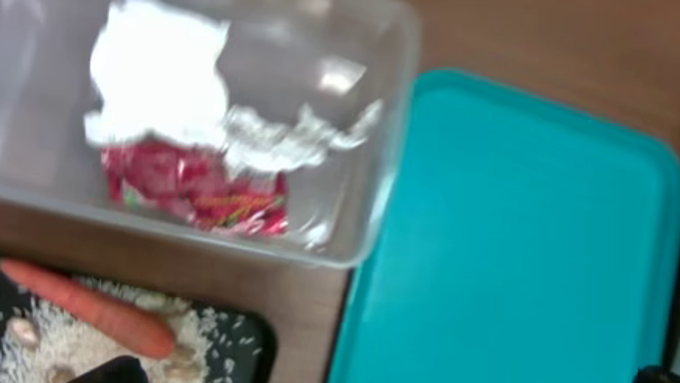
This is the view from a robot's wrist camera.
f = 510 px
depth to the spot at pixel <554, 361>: 44.0 cm.
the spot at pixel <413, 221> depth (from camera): 43.5 cm.
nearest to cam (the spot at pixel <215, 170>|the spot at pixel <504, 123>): The spot at pixel <215, 170>.
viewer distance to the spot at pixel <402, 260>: 42.9 cm.
